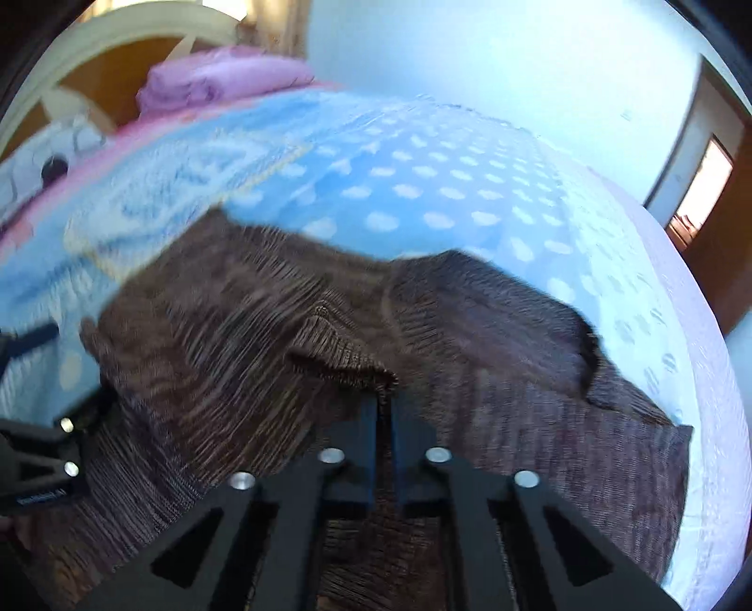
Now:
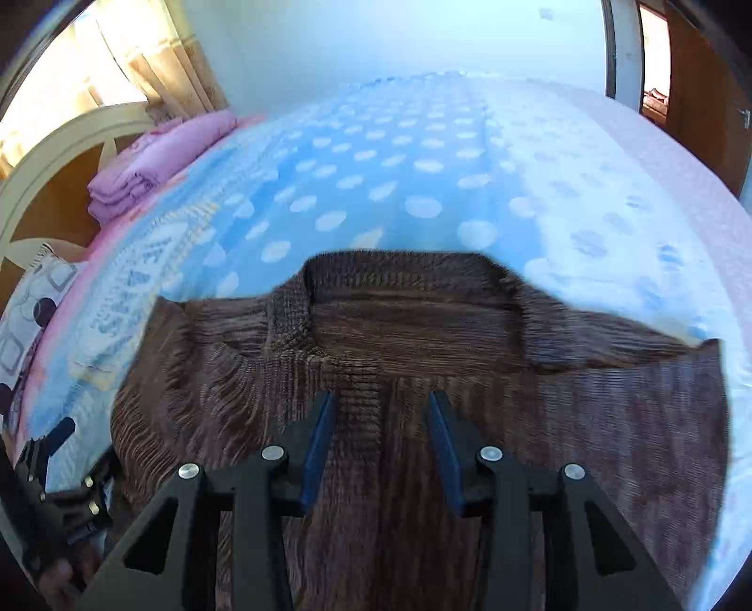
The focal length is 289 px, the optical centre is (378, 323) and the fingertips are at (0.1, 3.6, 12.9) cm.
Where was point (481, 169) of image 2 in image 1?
[562, 240]
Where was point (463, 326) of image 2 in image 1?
[551, 356]
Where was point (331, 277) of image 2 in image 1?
[456, 274]
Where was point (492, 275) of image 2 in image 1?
[579, 328]
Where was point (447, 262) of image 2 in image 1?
[548, 304]
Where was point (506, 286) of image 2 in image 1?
[591, 340]
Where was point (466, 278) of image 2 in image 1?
[557, 322]
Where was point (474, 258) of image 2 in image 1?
[568, 310]
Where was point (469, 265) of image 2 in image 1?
[562, 313]
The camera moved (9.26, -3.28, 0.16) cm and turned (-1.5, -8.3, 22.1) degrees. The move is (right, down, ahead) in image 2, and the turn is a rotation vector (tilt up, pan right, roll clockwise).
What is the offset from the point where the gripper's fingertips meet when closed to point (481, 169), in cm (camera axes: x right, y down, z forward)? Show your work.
Match in image 1: (562, 240)
Lens distortion: too large to triangulate
Depth by eye: about 23.8 cm
Right of the camera: about 10.0 cm
Down from the camera: about -14.9 cm
Offset = (right, down, depth) - fingertips = (10.0, -14.9, 23.8) - (0.1, 3.6, 12.9) = (9.9, -18.5, 10.9) cm
Would the fingertips close on that exact spot? no
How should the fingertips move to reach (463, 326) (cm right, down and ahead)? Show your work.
Match in image 1: (551, 356)
Lens distortion: too large to triangulate
Depth by eye: about 14.6 cm
Right of the camera = (x - centre x) * depth / focal length = (463 - 378) * 14.6 / 289 = 4.3 cm
Down from the camera = (y - centre y) * depth / focal length = (326 - 323) * 14.6 / 289 = 0.2 cm
Offset = (right, down, depth) - fingertips = (4.3, 0.2, 14.6) - (0.1, 3.6, 12.9) = (4.2, -3.4, 1.7) cm
Would the fingertips close on that exact spot? no
